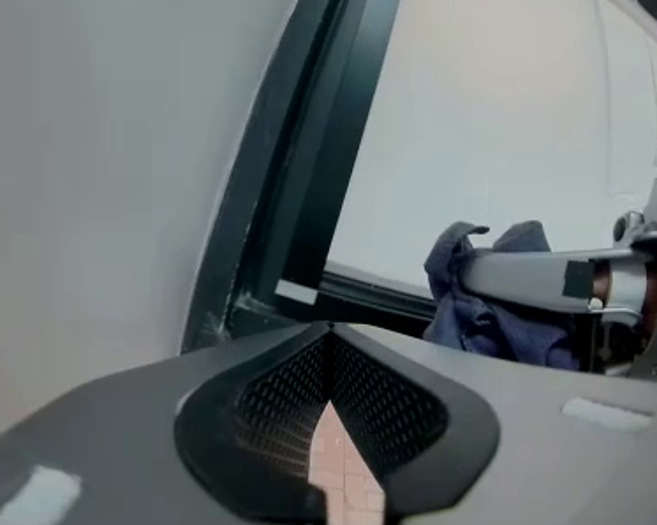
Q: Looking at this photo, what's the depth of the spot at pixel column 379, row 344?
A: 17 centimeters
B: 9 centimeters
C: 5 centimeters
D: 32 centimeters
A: B
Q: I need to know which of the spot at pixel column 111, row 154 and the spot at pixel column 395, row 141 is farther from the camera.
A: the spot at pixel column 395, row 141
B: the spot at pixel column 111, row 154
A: A
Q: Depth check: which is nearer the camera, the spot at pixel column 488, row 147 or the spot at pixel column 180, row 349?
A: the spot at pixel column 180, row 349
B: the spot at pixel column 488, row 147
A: A
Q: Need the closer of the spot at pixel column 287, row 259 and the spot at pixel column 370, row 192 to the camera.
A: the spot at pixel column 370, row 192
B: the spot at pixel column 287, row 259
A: B
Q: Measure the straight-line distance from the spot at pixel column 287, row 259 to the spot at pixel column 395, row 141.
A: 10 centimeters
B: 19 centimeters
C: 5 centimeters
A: B
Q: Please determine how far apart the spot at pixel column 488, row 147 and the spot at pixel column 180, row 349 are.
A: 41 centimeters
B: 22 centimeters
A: A
